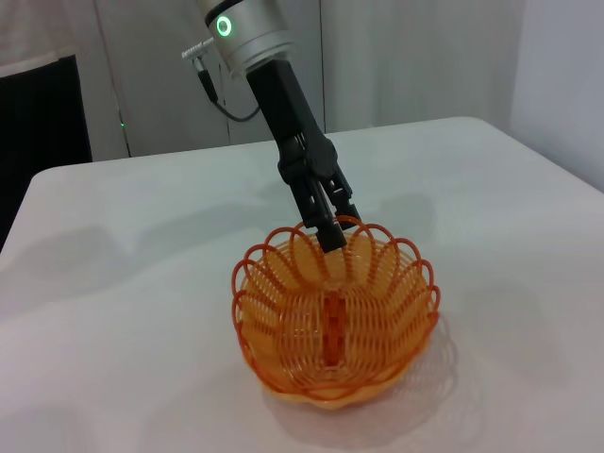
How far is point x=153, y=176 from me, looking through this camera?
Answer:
I'd estimate 68.3 cm.
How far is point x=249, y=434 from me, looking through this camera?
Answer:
I'd estimate 35.2 cm.
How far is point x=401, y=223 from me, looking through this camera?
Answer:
I'd estimate 57.6 cm.
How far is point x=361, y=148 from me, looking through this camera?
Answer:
I'd estimate 75.2 cm.
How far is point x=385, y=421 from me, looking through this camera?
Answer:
I'd estimate 35.9 cm.
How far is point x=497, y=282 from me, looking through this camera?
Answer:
I'd estimate 48.6 cm.
